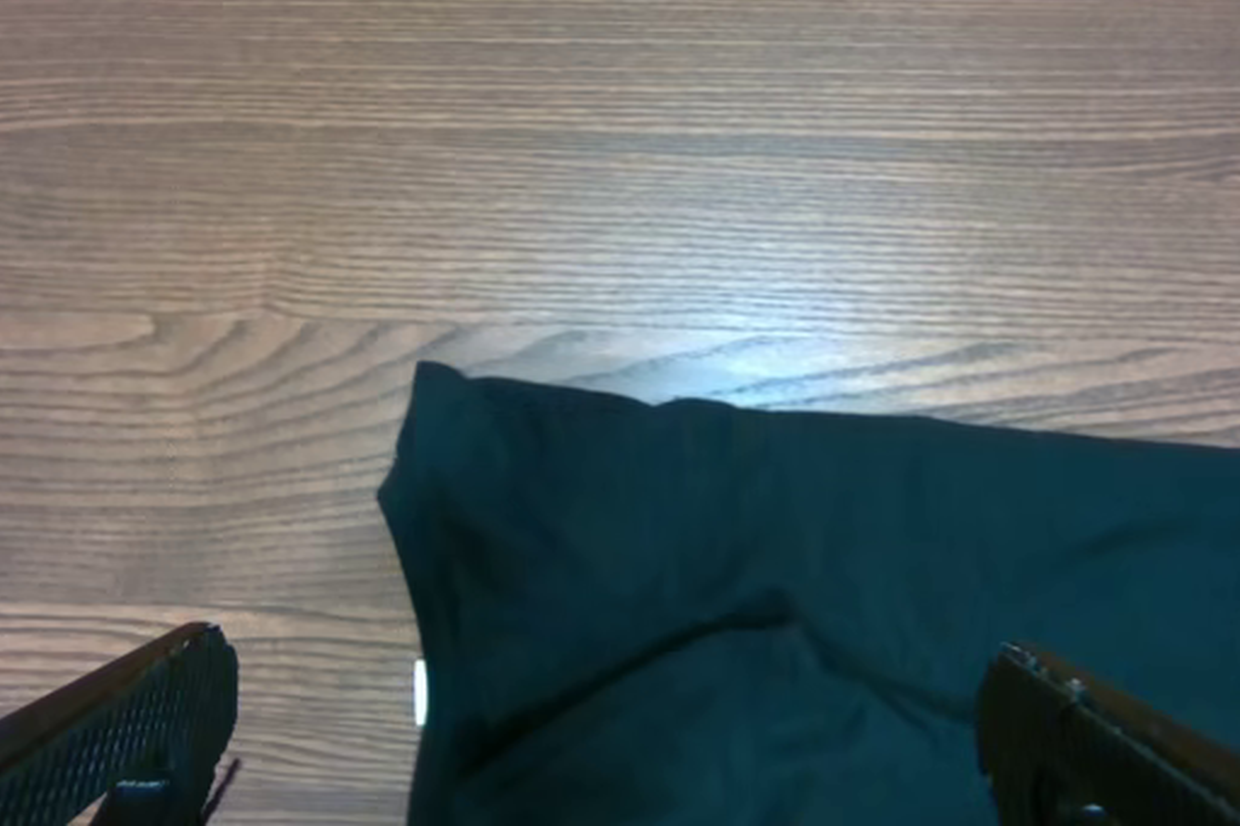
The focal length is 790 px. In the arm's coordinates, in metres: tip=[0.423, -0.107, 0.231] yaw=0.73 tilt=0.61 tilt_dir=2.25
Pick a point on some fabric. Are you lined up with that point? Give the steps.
Fabric: pixel (725, 584)
Where the gripper would land if lowered vertically: (589, 562)
Offset right in the image ~ 0.054 m
Offset up in the image ~ -0.008 m
Image right, in the arm's axes = (cos(yaw), sin(yaw)) = (cos(0.73), sin(0.73)) = (0.745, 0.667)
Image up, in the arm's axes = (-sin(yaw), cos(yaw)) = (-0.667, 0.745)
Move = offset right * image right + offset up * image up = 0.054 * (0.745, 0.667) + (-0.008) * (-0.667, 0.745) = (0.046, 0.030) m
Goal = tip + move = (0.423, -0.107) + (0.046, 0.030) = (0.469, -0.077) m
Length of the move = sqrt(0.046**2 + 0.030**2) = 0.055 m
Lined up (within 0.02 m)? 0.055 >= 0.02, so no
